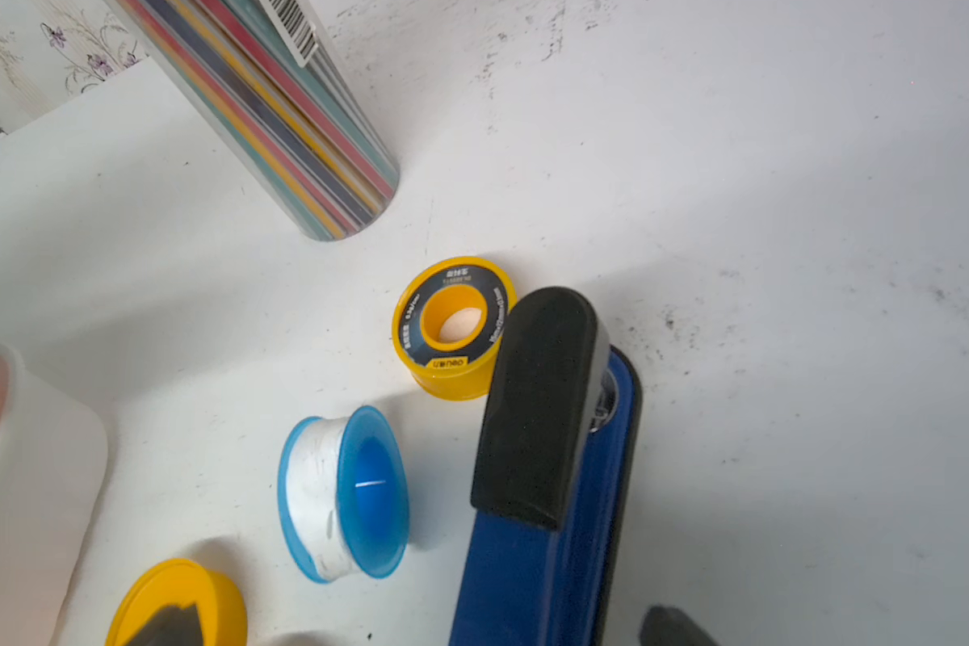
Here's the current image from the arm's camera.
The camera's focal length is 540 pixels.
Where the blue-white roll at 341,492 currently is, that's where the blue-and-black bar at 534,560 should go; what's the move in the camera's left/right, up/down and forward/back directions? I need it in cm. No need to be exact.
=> Left 5 cm, then up 1 cm, then forward 3 cm
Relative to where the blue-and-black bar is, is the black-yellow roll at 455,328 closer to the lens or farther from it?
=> Farther
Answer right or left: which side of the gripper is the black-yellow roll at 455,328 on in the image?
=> Right
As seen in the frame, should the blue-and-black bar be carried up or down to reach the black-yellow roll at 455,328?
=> Up
